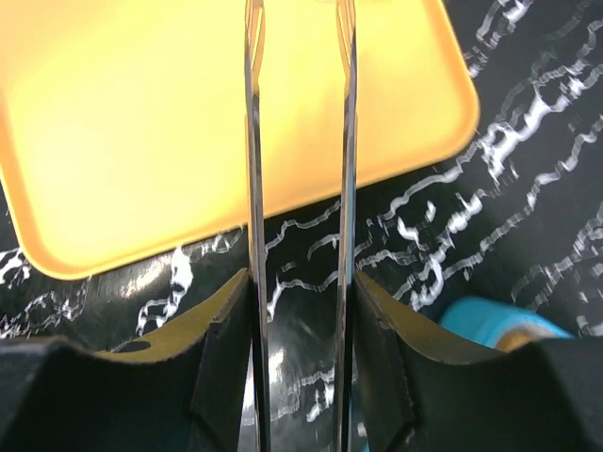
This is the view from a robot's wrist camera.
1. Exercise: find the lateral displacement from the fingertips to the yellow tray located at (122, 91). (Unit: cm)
Left by 12.1 cm.
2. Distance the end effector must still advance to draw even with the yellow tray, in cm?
15.1 cm.
